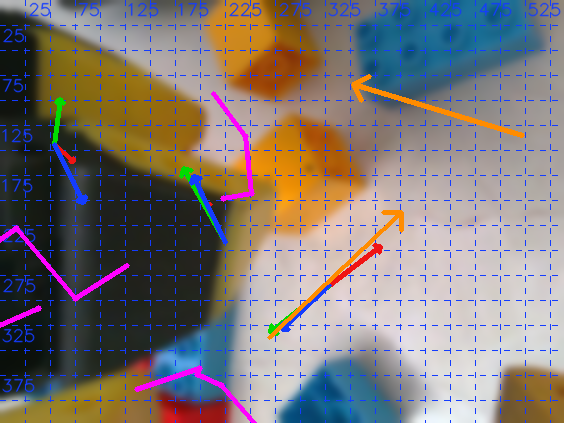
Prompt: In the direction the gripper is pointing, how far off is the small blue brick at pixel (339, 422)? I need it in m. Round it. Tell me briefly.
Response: Something like 0.09 m.

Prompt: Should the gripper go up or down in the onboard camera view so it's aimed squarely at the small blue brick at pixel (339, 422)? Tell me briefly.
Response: I'd say down.

